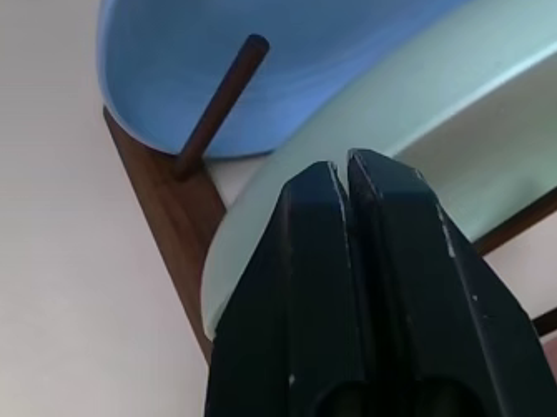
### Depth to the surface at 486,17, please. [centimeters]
Around 11.0 cm.

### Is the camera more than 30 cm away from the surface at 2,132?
Nope.

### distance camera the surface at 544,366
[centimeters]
Around 6.3 cm.

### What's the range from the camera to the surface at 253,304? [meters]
Around 0.069 m.

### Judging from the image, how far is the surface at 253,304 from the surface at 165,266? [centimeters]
Around 19.5 cm.

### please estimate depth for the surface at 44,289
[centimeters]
Around 23.5 cm.

